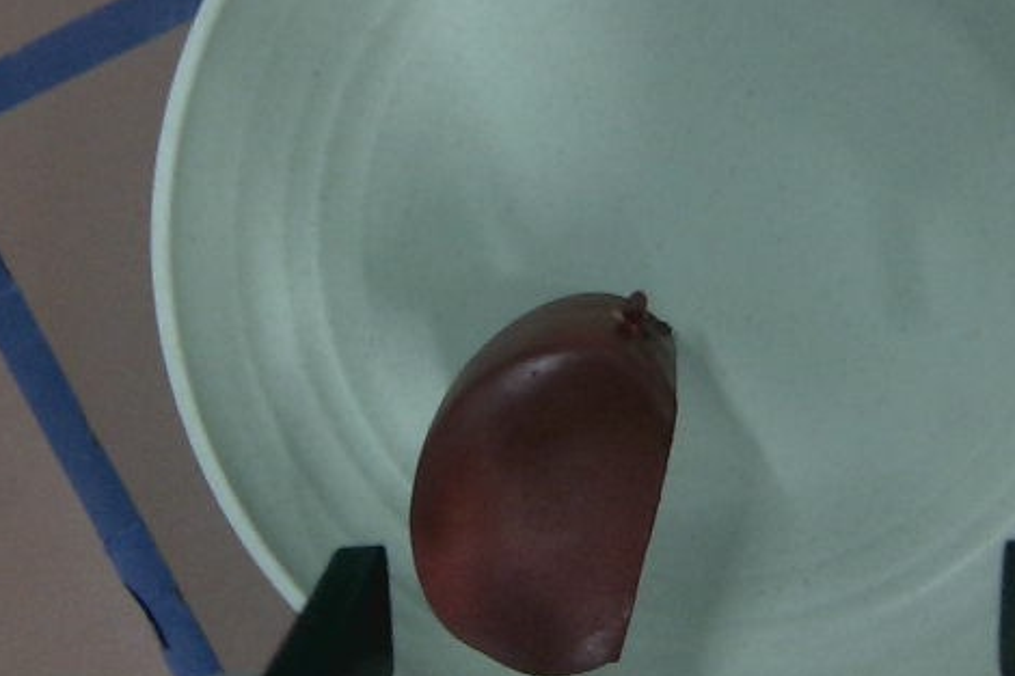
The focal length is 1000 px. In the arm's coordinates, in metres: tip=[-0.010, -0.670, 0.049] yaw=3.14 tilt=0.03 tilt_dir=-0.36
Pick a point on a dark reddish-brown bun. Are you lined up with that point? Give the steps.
Dark reddish-brown bun: pixel (547, 487)
Spot straight below the gripper: (678, 475)
Gap right in the image ≈ -0.022 m
Gap up in the image ≈ 0.012 m
Image right, in the arm's axes = (cos(yaw), sin(yaw)) = (cos(3.14), sin(3.14)) = (-1.000, 0.002)
Image up, in the arm's axes = (-sin(yaw), cos(yaw)) = (-0.002, -1.000)
Move = gap right · image right + gap up · image up = -0.022 · (-1.000, 0.002) + 0.012 · (-0.002, -1.000) = (0.022, -0.012) m
Target = tip + move = (-0.010, -0.670) + (0.022, -0.012) = (0.012, -0.682) m
Length of the move = √(0.022² + (-0.012)²) = 0.025 m
Lined up (within 0.02 m)? 0.025 ≥ 0.02, so no
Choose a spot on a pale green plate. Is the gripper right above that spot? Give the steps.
Pale green plate: pixel (780, 74)
Spot straight below the gripper: (678, 475)
Gap right in the image ≈ 0.020 m
Gap up in the image ≈ 0.079 m
Image right, in the arm's axes = (cos(yaw), sin(yaw)) = (cos(3.14), sin(3.14)) = (-1.000, 0.002)
Image up, in the arm's axes = (-sin(yaw), cos(yaw)) = (-0.002, -1.000)
Move = gap right · image right + gap up · image up = 0.020 · (-1.000, 0.002) + 0.079 · (-0.002, -1.000) = (-0.020, -0.079) m
Target = tip + move = (-0.010, -0.670) + (-0.020, -0.079) = (-0.030, -0.749) m
Length of the move = √((-0.020)² + (-0.079)²) = 0.081 m
Lined up (within 0.02 m)? 0.081 ≥ 0.02, so no
